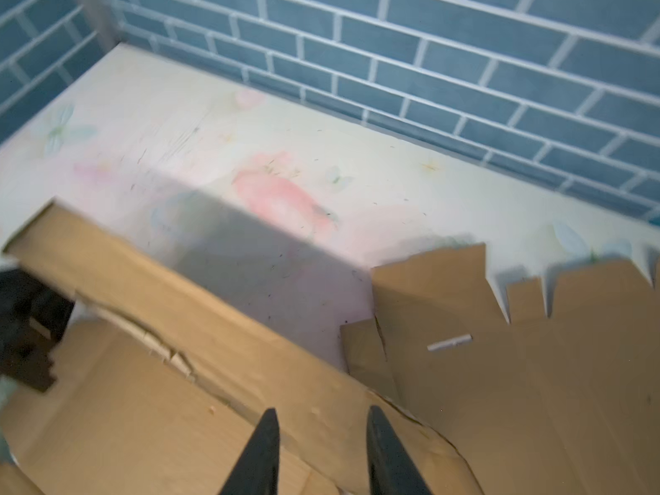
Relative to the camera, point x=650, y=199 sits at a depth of 17 inches.
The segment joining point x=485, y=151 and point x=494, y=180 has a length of 2 inches.
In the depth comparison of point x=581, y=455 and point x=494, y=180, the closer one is point x=581, y=455.
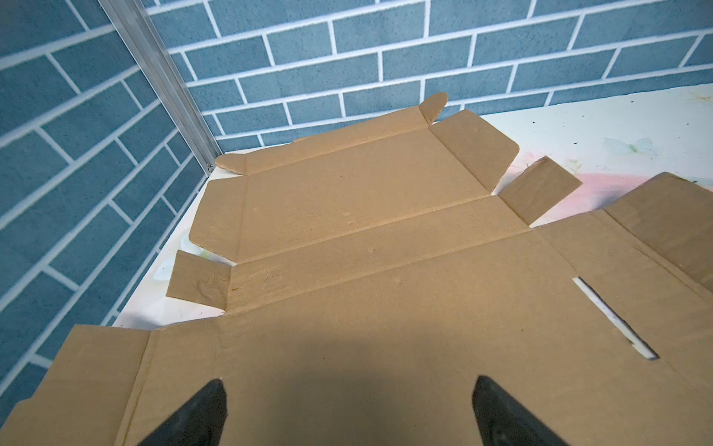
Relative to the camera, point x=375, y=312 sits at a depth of 8 inches.
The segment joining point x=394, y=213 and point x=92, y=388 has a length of 11 inches.
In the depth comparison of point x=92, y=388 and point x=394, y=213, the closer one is point x=92, y=388.
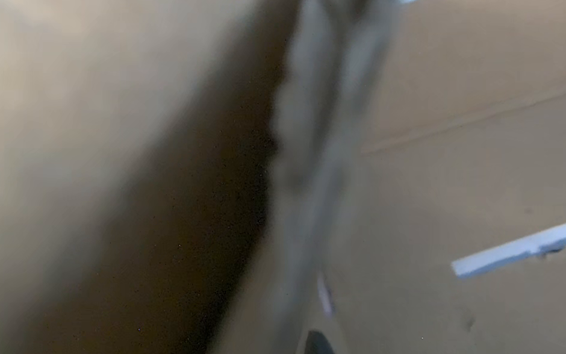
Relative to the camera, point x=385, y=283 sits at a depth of 7 inches.
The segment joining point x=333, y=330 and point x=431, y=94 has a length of 4 inches.
